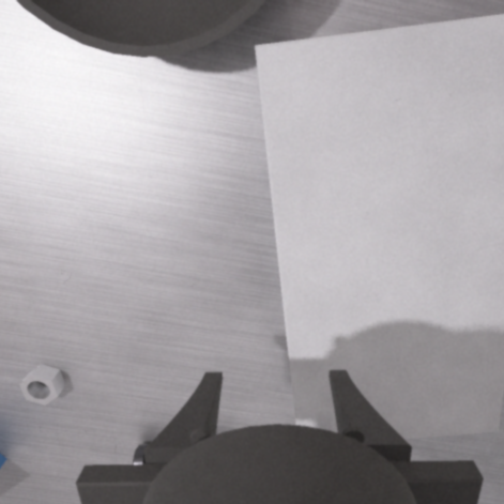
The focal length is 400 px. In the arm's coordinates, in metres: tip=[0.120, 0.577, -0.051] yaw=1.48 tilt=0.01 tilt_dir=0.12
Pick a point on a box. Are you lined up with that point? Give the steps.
Box: at (405, 212)
Where the gripper would land: (274, 315)
Error right in the picture ≈ 0.045 m
Error up in the picture ≈ 0.056 m
Picture right, in the arm's axes = (cos(yaw), sin(yaw)) = (cos(1.48), sin(1.48)) = (0.091, 0.996)
Picture up, in the arm's axes = (-sin(yaw), cos(yaw)) = (-0.996, 0.091)
Move = error right · picture right + error up · picture up = 0.045 · (0.091, 0.996) + 0.056 · (-0.996, 0.091) = (-0.052, 0.050) m
Target = tip + move = (0.120, 0.577) + (-0.052, 0.050) = (0.068, 0.627) m
Length of the move = √((-0.052)² + 0.050²) = 0.072 m
Lined up (within 0.02 m)? 0.072 ≥ 0.02, so no
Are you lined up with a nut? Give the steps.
Nut: at (37, 388)
Where the gripper would land: (274, 315)
Error right in the picture ≈ -0.118 m
Error up in the picture ≈ -0.037 m
Picture right, in the arm's axes = (cos(yaw), sin(yaw)) = (cos(1.48), sin(1.48)) = (0.091, 0.996)
Picture up, in the arm's axes = (-sin(yaw), cos(yaw)) = (-0.996, 0.091)
Move = error right · picture right + error up · picture up = -0.118 · (0.091, 0.996) + (-0.037) · (-0.996, 0.091) = (0.026, -0.121) m
Target = tip + move = (0.120, 0.577) + (0.026, -0.121) = (0.146, 0.456) m
Length of the move = √(0.026² + (-0.121)²) = 0.124 m
Lined up (within 0.02 m)? 0.124 ≥ 0.02, so no
